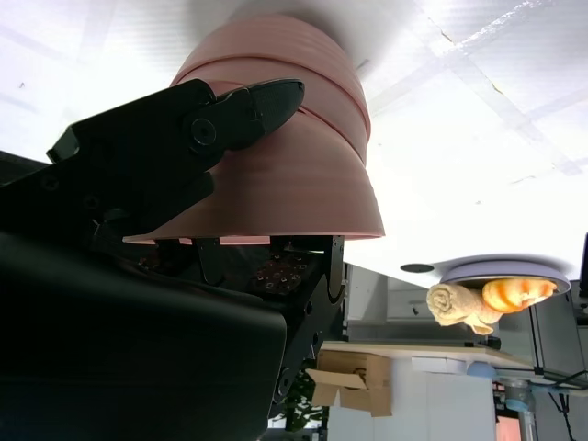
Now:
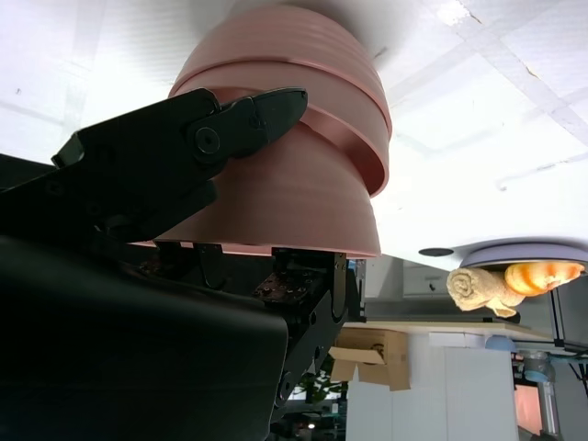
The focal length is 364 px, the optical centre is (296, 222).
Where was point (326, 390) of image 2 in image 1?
[307, 418]
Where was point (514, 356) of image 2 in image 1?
[497, 387]
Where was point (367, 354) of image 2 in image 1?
[349, 378]
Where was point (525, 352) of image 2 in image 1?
[505, 380]
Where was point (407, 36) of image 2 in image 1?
[387, 49]
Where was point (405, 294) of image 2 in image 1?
[389, 317]
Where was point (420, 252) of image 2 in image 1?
[401, 267]
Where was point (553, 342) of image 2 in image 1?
[533, 370]
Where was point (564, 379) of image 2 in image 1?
[545, 410]
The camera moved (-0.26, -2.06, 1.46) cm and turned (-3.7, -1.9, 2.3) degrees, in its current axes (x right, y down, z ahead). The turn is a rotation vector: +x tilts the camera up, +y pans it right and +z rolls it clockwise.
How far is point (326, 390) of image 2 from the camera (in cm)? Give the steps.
In image 1: (307, 418)
Lens distortion: small
With the camera's turn undone = (307, 418) rotated by (3.7, 1.9, -2.3) degrees = (326, 388)
Disparity in y = 388 - 390 = -2 px, too small to triangulate
Depth: about 365.0 cm
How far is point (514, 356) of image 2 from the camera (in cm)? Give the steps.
In image 1: (497, 387)
Lens distortion: small
With the camera's turn undone = (497, 387) rotated by (3.7, 1.9, -2.3) degrees = (514, 354)
Disparity in y = 354 - 356 = -2 px, too small to triangulate
Depth: about 179.7 cm
